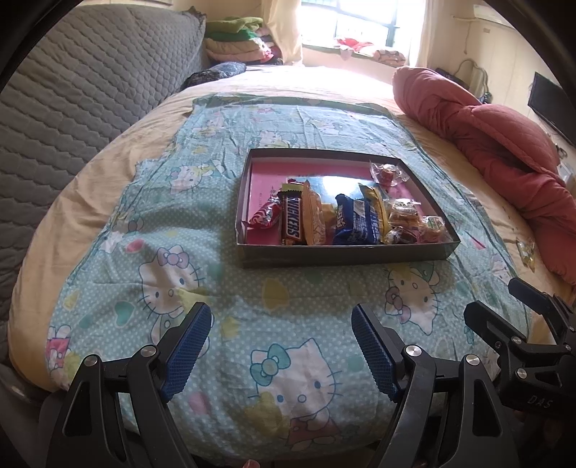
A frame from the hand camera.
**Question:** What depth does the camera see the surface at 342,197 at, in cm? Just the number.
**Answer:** 25.4

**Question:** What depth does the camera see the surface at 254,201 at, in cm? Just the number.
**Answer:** 30.7

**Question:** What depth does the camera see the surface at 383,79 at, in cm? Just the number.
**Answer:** 208.3

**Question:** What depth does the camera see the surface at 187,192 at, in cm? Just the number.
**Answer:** 30.9

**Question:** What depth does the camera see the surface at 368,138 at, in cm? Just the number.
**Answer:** 49.6

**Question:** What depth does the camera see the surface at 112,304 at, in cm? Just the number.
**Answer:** 18.4

